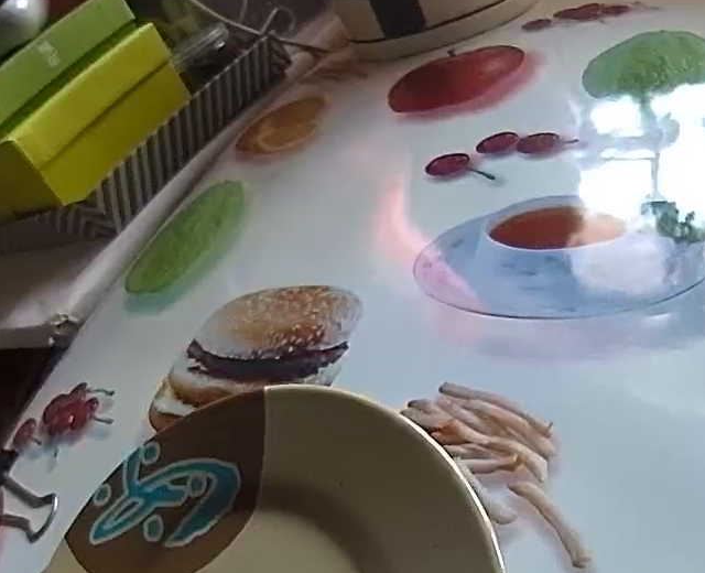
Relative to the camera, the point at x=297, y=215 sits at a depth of 13 inches.
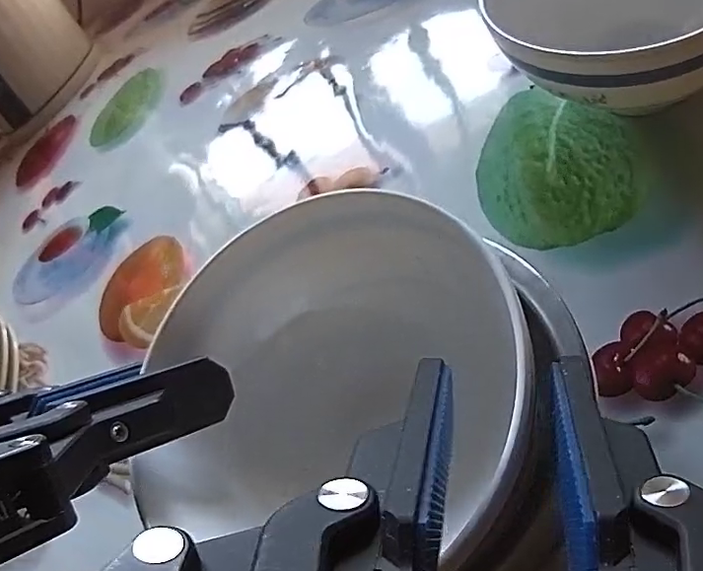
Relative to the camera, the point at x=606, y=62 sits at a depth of 7 inches.
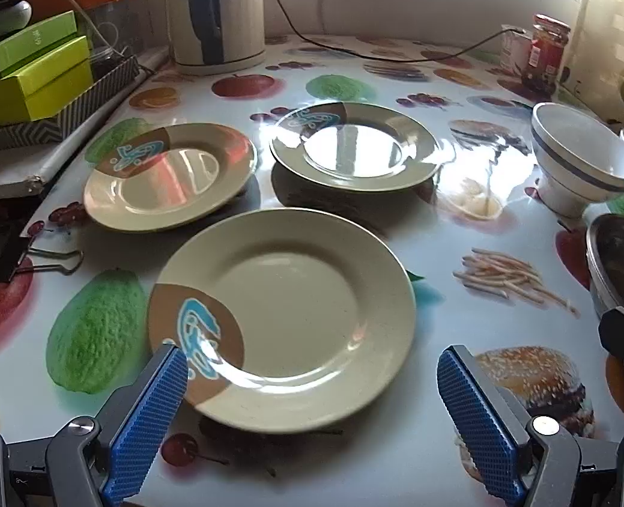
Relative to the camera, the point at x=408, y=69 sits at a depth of 20 inches.
